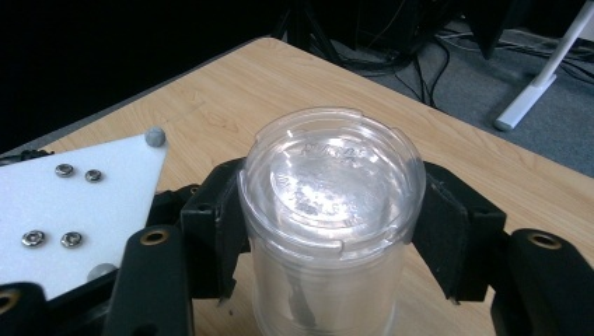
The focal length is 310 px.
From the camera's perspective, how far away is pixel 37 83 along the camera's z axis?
107.0 centimetres

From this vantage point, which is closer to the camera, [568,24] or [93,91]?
[93,91]

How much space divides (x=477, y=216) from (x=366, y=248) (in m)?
0.027

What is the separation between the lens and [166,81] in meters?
1.357

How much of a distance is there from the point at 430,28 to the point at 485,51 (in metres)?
0.323

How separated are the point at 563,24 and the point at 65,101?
235.8 centimetres

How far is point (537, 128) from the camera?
1214mm

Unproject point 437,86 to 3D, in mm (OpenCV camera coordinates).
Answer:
(675, -392, 1438)

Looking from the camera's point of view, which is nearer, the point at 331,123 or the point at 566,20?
the point at 331,123

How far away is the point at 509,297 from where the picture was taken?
0.066m

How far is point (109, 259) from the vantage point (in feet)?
0.242

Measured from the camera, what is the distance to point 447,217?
79mm

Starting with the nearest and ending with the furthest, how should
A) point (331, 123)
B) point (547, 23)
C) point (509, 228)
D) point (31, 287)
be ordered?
point (31, 287) < point (331, 123) < point (509, 228) < point (547, 23)

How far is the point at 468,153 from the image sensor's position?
13.24 inches

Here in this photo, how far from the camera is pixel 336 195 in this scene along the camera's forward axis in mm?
86

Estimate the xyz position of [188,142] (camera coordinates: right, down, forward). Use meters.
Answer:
(-0.130, -0.032, 0.367)

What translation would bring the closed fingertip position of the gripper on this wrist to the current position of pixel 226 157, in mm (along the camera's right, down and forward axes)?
(-88, -21, 234)

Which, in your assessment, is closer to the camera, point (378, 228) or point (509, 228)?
point (378, 228)

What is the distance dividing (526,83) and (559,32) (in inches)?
18.19

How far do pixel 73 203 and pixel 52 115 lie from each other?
4.609 ft

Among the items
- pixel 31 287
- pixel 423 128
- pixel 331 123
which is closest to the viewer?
pixel 31 287

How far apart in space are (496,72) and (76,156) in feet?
5.980

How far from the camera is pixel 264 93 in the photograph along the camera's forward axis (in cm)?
42.6

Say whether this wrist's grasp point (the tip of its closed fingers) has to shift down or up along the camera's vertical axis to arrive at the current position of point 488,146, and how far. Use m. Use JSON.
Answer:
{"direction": "up", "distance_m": 0.033}

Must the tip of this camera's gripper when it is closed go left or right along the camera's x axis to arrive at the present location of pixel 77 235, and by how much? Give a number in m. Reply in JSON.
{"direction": "left", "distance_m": 0.063}

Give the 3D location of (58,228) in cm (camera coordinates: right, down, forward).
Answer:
(-5.9, 1.5, 7.5)

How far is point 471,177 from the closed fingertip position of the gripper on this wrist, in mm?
266
